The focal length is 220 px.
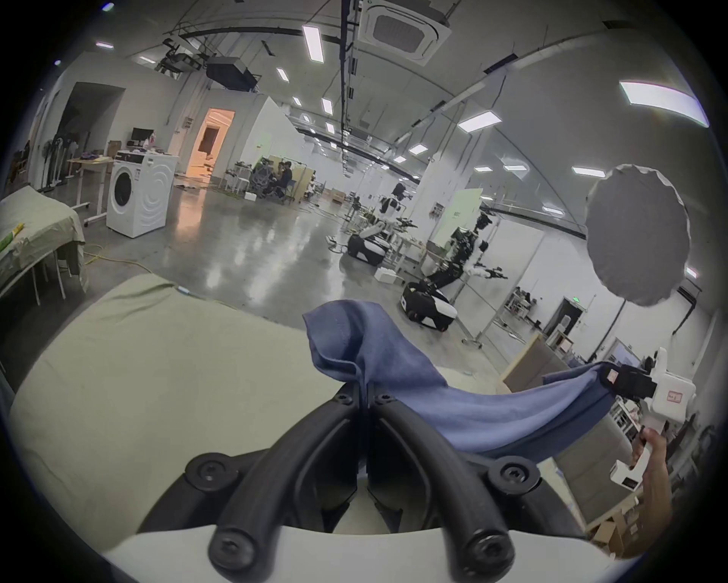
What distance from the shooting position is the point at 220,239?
2.212 m

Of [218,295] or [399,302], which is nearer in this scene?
[218,295]

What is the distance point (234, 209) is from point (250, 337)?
3993 millimetres

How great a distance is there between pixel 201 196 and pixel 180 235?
100.81 inches

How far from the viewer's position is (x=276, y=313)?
1.556m

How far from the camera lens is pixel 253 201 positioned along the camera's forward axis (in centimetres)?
467.6

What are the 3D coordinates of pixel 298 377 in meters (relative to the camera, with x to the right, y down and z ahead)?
(-0.192, 0.251, 0.588)

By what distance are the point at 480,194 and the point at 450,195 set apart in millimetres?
2692

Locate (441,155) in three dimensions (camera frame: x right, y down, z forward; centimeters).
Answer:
(214.7, -377.6, 491.4)

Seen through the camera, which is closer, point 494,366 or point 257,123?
point 494,366

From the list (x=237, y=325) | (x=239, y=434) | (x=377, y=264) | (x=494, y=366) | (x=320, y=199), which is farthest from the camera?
(x=320, y=199)

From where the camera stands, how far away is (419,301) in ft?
7.933

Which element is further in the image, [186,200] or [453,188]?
[453,188]

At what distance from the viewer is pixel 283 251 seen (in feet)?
8.915

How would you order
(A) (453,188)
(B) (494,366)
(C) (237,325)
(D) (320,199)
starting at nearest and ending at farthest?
(C) (237,325)
(B) (494,366)
(A) (453,188)
(D) (320,199)

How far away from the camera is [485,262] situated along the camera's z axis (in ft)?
9.711

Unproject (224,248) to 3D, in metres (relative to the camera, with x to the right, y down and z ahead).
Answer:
(-1.567, -0.502, 2.071)

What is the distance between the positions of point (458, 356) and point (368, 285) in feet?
4.814

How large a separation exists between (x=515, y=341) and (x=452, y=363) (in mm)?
3393

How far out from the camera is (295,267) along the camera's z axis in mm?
2448

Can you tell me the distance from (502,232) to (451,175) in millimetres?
3353

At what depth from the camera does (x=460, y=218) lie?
3.390 m

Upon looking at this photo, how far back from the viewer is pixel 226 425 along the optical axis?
1.167 ft
